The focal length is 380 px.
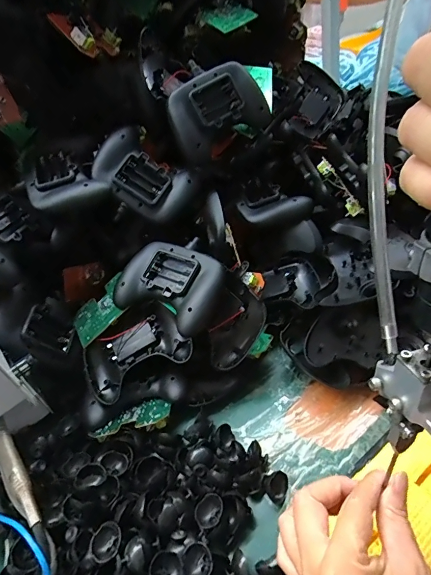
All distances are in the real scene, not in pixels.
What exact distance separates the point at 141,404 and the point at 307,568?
25.5 centimetres

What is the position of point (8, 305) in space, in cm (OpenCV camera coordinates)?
(-22.2, 1.9, 41.3)

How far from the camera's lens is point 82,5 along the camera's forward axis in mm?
433

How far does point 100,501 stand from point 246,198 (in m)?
0.370

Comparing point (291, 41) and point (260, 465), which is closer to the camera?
point (260, 465)

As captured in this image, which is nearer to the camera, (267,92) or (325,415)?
(325,415)

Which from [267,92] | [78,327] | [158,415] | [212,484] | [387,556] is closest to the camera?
[387,556]

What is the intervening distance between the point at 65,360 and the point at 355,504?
0.325m

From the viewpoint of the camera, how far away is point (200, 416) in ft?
1.350

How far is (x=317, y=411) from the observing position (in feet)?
1.367

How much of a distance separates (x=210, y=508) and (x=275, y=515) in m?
0.060

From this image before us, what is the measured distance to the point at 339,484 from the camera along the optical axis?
256mm

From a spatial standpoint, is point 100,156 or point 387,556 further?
point 100,156

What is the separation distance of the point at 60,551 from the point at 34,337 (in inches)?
8.07

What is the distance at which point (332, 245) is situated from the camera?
0.501 meters

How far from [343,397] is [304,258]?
174 millimetres

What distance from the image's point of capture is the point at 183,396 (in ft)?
1.388

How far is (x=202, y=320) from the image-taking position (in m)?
0.382

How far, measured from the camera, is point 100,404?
0.420m

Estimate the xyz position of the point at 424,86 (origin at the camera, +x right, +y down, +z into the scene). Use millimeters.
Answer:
(70, -67, 128)

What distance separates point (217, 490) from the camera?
0.357 meters

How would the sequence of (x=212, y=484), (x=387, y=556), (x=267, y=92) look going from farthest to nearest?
(x=267, y=92)
(x=212, y=484)
(x=387, y=556)

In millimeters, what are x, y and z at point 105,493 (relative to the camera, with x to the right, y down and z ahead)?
(-103, 191, 357)
